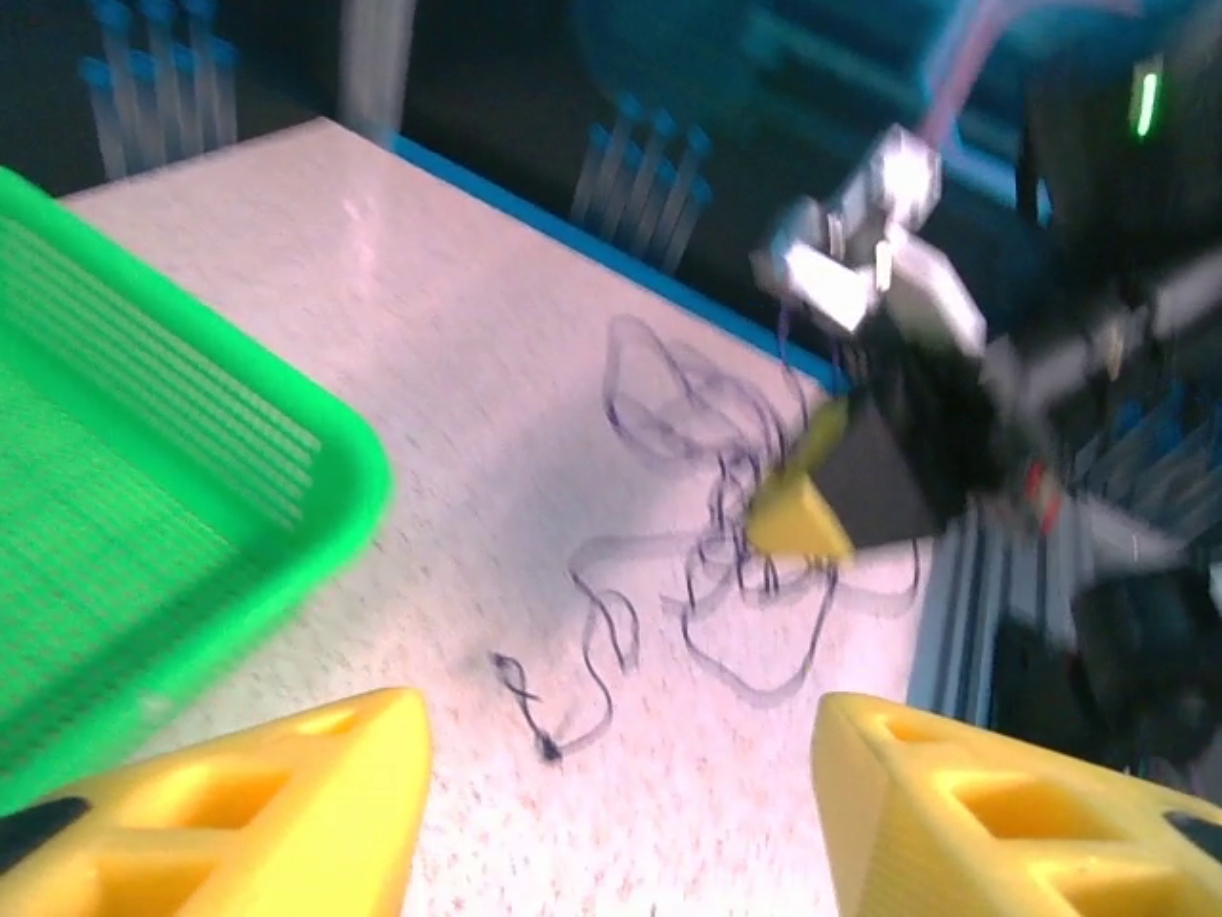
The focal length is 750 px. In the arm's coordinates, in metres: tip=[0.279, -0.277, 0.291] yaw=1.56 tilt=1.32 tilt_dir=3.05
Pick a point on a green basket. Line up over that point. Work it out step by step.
Green basket: at (188, 486)
Going straight down, the gripper lands: below the picture
Gap right in the picture ≈ -0.176 m
Gap up in the picture ≈ 0.241 m
Picture right, in the arm's axes = (cos(yaw), sin(yaw)) = (cos(1.56), sin(1.56)) = (0.011, 1.000)
Picture up, in the arm's axes = (-sin(yaw), cos(yaw)) = (-1.000, 0.011)
Move = gap right × picture right + gap up × picture up = -0.176 × (0.011, 1.000) + 0.241 × (-1.000, 0.011) = (-0.243, -0.173) m
New position = tip + move = (0.279, -0.277) + (-0.243, -0.173) = (0.036, -0.450) m
Length of the move = √((-0.243)² + (-0.173)²) = 0.298 m
Lined up to begin with (within 0.02 m)? 0.298 ≥ 0.02, so no
